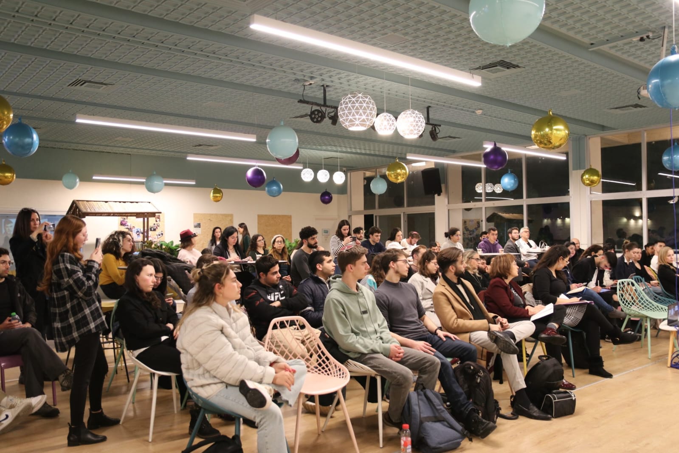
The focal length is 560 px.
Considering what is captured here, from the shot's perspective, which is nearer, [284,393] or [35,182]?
[284,393]

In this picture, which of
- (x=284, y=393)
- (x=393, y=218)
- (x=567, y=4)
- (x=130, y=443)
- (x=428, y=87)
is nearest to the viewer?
(x=284, y=393)

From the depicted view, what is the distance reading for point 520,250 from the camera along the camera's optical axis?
34.3 ft

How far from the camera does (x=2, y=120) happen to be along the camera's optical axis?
16.3ft

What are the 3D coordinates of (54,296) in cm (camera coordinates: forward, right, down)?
(376, -192, 47)

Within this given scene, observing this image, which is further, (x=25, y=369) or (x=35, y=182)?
(x=35, y=182)

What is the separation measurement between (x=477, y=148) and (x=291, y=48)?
8567 millimetres

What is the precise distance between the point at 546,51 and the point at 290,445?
5356 millimetres

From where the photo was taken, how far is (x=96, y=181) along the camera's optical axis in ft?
46.5

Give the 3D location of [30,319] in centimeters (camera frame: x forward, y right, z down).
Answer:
(450, -249, 75)

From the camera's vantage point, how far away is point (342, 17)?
5.69 m

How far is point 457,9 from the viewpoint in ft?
17.7

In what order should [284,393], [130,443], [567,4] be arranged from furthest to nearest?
1. [567,4]
2. [130,443]
3. [284,393]

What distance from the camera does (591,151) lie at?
12.3 metres

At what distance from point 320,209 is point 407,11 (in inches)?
504

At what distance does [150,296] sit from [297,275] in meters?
2.13

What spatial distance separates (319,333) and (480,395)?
125cm

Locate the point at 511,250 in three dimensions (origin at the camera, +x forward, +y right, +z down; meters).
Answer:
(10.31, 3.17, 0.44)

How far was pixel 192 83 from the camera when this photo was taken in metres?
7.83

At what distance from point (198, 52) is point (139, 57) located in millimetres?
792

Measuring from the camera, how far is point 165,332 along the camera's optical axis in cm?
406

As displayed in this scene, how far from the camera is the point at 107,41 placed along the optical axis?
244 inches

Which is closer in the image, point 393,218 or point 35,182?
point 35,182
